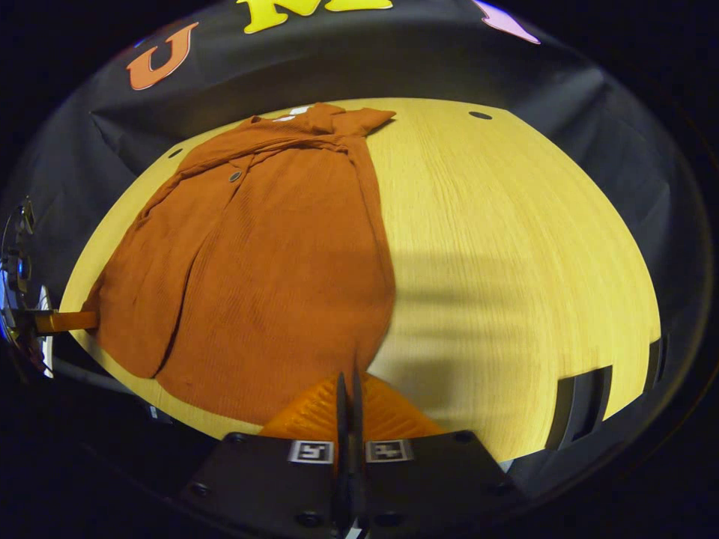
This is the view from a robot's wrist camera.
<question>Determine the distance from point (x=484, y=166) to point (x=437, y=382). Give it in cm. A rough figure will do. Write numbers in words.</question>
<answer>twenty-nine centimetres</answer>
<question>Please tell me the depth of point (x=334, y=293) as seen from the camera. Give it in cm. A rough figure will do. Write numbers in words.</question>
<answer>eighteen centimetres</answer>
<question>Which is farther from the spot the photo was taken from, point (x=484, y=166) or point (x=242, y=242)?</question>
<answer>point (x=484, y=166)</answer>
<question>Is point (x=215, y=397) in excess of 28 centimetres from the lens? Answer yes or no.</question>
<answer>no</answer>
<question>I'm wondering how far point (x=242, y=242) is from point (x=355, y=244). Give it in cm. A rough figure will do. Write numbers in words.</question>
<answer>eleven centimetres</answer>
